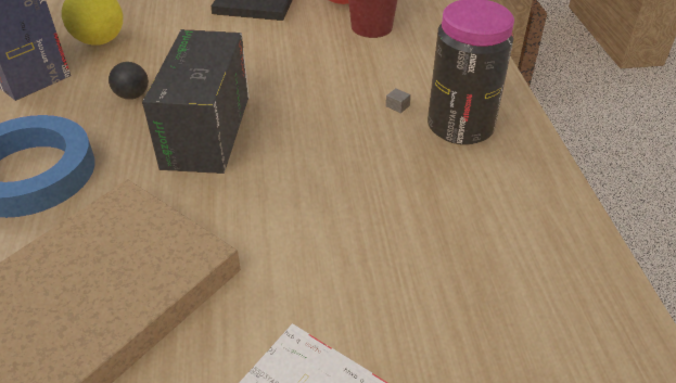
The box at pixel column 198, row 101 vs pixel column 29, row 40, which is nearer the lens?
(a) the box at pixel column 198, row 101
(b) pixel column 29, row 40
(a)

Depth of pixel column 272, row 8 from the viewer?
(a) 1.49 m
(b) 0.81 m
(b)

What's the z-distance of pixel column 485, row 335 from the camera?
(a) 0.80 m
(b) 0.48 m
(b)

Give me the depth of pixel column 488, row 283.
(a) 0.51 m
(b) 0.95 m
(a)

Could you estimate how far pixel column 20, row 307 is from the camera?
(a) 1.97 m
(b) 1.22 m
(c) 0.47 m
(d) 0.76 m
(c)

